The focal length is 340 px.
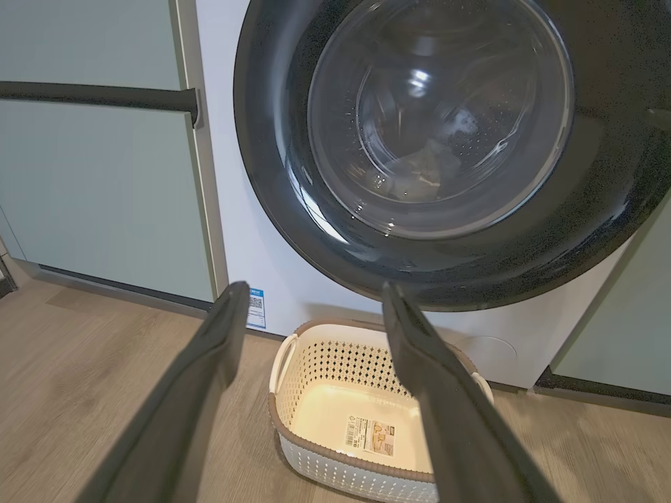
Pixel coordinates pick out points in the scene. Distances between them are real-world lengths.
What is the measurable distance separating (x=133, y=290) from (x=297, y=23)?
2.359 ft

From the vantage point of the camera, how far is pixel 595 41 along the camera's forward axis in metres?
0.327

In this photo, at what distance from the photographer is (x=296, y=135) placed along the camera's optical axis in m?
0.475

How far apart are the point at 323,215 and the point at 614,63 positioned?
374 mm

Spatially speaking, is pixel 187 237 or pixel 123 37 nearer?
pixel 123 37

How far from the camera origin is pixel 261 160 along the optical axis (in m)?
0.474

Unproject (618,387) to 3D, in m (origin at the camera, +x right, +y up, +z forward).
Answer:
(0.509, -0.244, 0.619)

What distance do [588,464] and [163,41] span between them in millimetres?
927

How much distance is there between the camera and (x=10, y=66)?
0.501 m

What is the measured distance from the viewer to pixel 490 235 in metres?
0.464

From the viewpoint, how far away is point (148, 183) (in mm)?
574

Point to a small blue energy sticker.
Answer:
[256, 308]

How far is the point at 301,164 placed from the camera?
49.3 cm

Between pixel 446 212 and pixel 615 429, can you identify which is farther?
pixel 615 429

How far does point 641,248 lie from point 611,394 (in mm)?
345

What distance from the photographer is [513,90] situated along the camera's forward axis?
392 mm

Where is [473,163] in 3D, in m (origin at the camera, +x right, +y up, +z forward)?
(0.181, 0.116, 0.452)
